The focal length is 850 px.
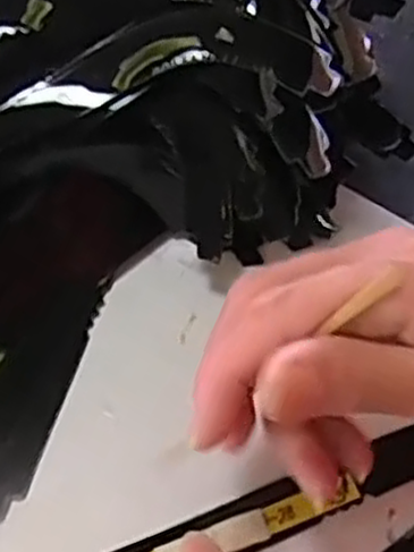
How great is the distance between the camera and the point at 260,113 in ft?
1.045

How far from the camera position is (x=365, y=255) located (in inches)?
9.27

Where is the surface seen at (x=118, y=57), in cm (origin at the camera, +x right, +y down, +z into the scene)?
(-3.4, -8.3, 31.6)

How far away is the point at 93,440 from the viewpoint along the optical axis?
318mm

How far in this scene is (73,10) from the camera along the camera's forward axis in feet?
1.048

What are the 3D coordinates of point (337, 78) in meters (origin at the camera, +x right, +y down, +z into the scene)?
(0.047, -0.071, 0.298)

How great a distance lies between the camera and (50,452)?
12.37 inches

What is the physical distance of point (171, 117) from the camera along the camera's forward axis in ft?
1.091

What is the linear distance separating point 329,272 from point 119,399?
12.3 centimetres

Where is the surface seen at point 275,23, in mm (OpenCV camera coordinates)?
(25, -93, 304)

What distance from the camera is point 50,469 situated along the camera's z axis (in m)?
0.310

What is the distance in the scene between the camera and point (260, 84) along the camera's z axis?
0.312m

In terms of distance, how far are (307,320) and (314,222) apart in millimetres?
139

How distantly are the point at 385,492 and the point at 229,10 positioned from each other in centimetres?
18.5

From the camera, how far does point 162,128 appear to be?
1.092 feet

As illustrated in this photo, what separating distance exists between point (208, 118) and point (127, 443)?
0.128 m
